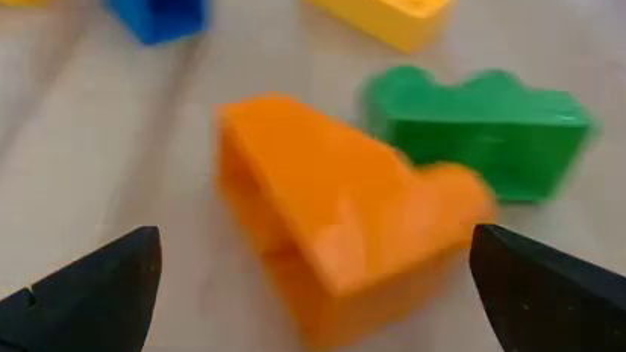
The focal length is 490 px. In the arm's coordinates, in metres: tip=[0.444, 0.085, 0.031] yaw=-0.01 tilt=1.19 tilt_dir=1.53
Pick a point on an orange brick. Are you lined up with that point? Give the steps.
Orange brick: at (343, 213)
Going straight down, the gripper lands at: (315, 243)
Offset right in the image: about 0.006 m
Offset up in the image: about 0.007 m
Image right, in the arm's axes = (cos(yaw), sin(yaw)) = (cos(-0.01), sin(-0.01)) = (1.000, -0.010)
Image up, in the arm's axes = (-sin(yaw), cos(yaw)) = (0.010, 1.000)
Move = offset right * image right + offset up * image up = 0.006 * (1.000, -0.010) + 0.007 * (0.010, 1.000) = (0.006, 0.007) m
Goal = tip + move = (0.444, 0.085) + (0.006, 0.007) = (0.450, 0.092) m
Length of the move = sqrt(0.006^2 + 0.007^2) = 0.009 m
Lined up (within 0.02 m)? 0.009 < 0.02, so yes
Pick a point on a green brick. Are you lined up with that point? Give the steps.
Green brick: at (478, 126)
Going straight down, the gripper lands at: (315, 243)
Offset right in the image: about 0.050 m
Offset up in the image: about 0.042 m
Image right, in the arm's axes = (cos(yaw), sin(yaw)) = (cos(-0.01), sin(-0.01)) = (1.000, -0.010)
Image up, in the arm's axes = (-sin(yaw), cos(yaw)) = (0.010, 1.000)
Move = offset right * image right + offset up * image up = 0.050 * (1.000, -0.010) + 0.042 * (0.010, 1.000) = (0.050, 0.042) m
Goal = tip + move = (0.444, 0.085) + (0.050, 0.042) = (0.494, 0.127) m
Length of the move = sqrt(0.050^2 + 0.042^2) = 0.065 m
Lined up (within 0.02 m)? 0.065 >= 0.02, so no
